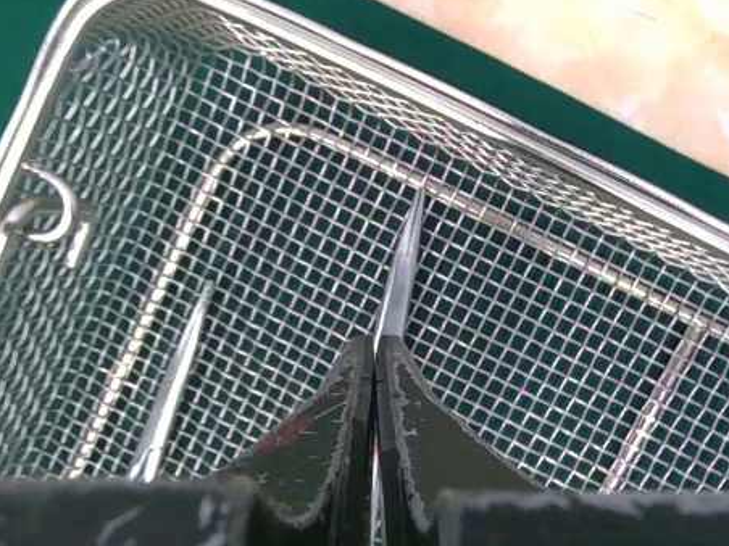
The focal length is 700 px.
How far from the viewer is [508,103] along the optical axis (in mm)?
211

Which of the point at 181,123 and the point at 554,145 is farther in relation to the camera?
the point at 181,123

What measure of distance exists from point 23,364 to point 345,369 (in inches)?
5.47

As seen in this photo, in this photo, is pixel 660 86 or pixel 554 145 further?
pixel 660 86

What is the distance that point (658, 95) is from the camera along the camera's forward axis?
205mm

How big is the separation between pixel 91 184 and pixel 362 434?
13.8cm

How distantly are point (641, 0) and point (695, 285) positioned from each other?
87 mm

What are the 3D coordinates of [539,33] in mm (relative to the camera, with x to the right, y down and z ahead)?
(54, -74, 209)

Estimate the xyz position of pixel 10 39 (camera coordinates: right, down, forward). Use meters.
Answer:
(-0.119, -0.079, 0.236)

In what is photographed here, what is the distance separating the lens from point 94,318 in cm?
23.3

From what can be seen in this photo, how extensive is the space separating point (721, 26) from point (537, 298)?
9.8 centimetres

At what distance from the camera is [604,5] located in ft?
0.674

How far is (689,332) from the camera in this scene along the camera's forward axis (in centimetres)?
20.5

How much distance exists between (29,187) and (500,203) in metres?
0.130

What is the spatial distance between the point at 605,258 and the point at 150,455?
15.7cm

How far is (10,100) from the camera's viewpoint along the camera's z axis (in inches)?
9.34

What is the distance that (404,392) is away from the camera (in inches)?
4.25

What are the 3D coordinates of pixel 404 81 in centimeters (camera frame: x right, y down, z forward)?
(0.9, -4.1, 14.9)

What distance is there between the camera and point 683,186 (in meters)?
0.205

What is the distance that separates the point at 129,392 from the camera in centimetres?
23.7
